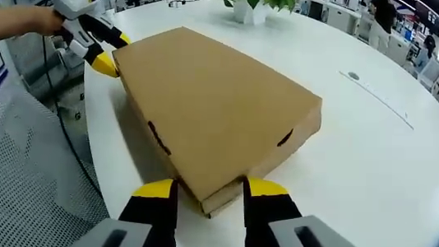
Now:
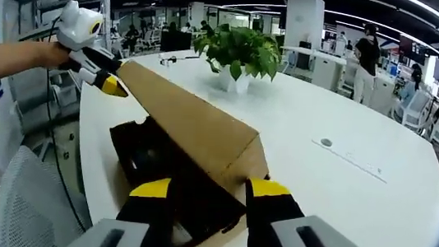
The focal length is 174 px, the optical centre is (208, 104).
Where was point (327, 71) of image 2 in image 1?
[341, 22]
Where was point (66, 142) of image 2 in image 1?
[76, 102]
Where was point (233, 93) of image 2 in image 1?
[250, 25]
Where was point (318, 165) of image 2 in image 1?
[349, 95]
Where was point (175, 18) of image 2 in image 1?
out of view
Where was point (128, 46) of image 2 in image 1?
[133, 3]
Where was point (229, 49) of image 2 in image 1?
out of view
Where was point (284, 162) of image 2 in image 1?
[315, 88]
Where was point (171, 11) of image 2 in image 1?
out of view
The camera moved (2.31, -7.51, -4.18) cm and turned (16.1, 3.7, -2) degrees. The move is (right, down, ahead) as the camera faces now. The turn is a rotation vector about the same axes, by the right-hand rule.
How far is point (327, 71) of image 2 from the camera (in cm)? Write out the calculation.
Same point in image 1: (341, 22)
Lens distortion: too large to triangulate
Depth by eye ≈ 245.3 cm
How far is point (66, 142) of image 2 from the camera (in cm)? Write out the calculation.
Same point in image 1: (76, 102)
Lens distortion: too large to triangulate
Depth by eye ≈ 140.6 cm
